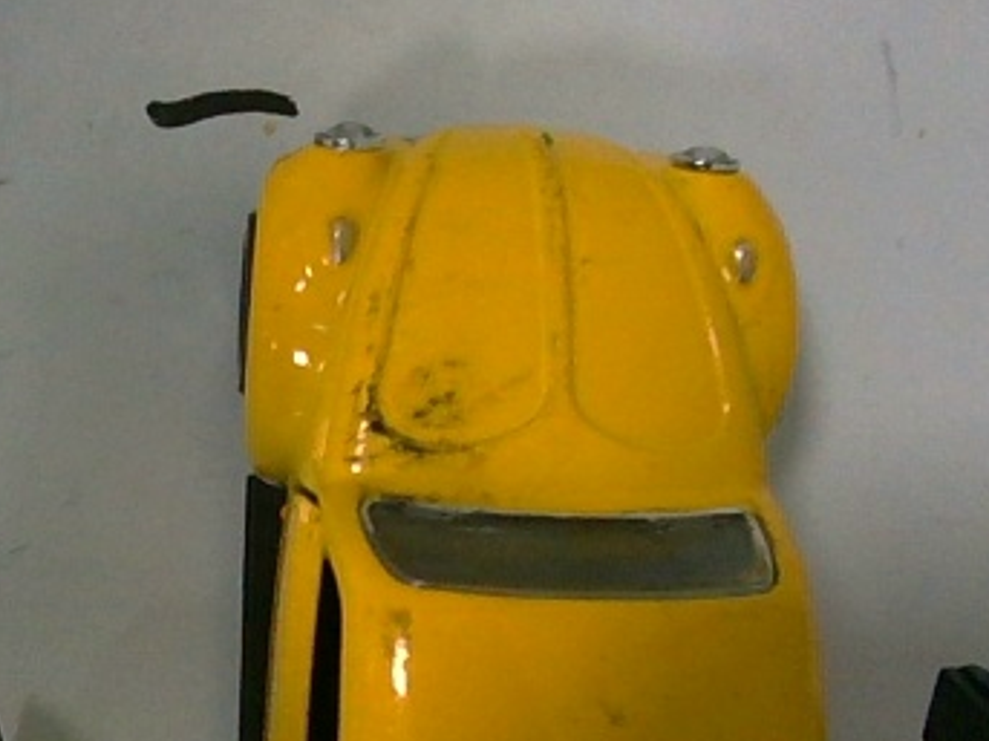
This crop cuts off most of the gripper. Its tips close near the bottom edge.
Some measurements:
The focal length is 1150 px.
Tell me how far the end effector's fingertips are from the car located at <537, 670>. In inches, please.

0.9

